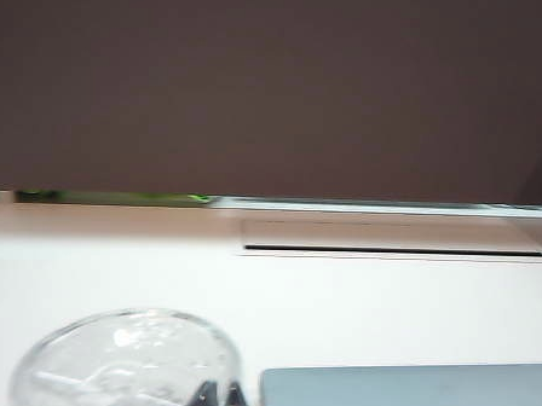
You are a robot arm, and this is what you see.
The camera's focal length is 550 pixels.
Q: Is pixel (520, 208) in front of pixel (208, 73), as seen from the camera?
A: no
Q: i need the depth for pixel (330, 90)
A: around 706 mm
Q: Is pixel (403, 361) further away from the camera than pixel (10, 242)?
A: no
Q: Estimate depth: pixel (474, 111).
A: around 730 mm
Q: How far does the camera sit from pixel (97, 173)?
A: around 729 mm
Q: Please determine how far apart pixel (208, 73) and pixel (10, 242) are.
A: around 304 mm
